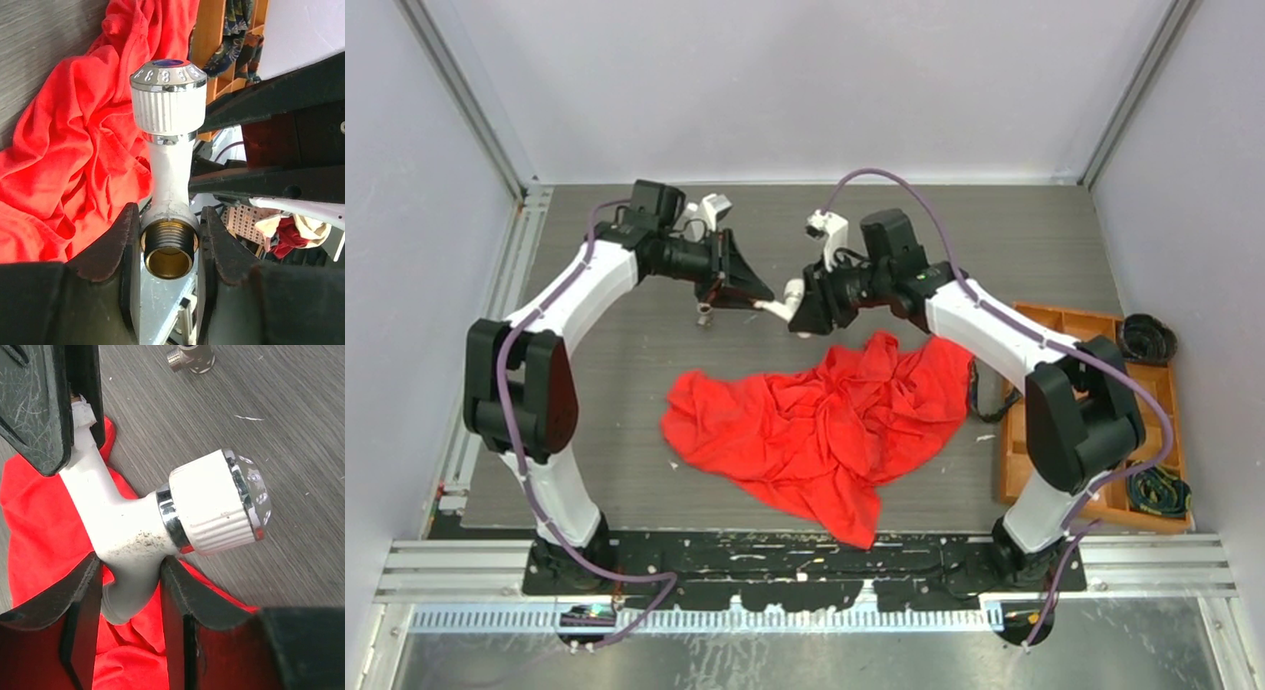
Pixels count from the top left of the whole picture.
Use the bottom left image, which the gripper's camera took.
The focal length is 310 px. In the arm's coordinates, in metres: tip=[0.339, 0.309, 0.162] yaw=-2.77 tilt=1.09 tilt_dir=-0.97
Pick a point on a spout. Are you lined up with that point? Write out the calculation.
Spout: pixel (127, 593)
Going straight down, the gripper lands at: (130, 559)
Gap right in the picture ≈ 0.003 m
Gap up in the picture ≈ -0.015 m
Picture right, in the arm's axes = (cos(yaw), sin(yaw)) = (cos(-2.77), sin(-2.77)) = (-0.932, -0.363)
Picture up, in the arm's axes = (-sin(yaw), cos(yaw)) = (0.363, -0.932)
Move = gap right × picture right + gap up × picture up = 0.003 × (-0.932, -0.363) + (-0.015) × (0.363, -0.932) = (-0.008, 0.013) m
Goal = tip + move = (0.339, 0.309) + (-0.008, 0.013) = (0.331, 0.322) m
Length of the move = √((-0.008)² + 0.013²) = 0.015 m
Lined up (within 0.02 m)? 0.015 < 0.02, so yes
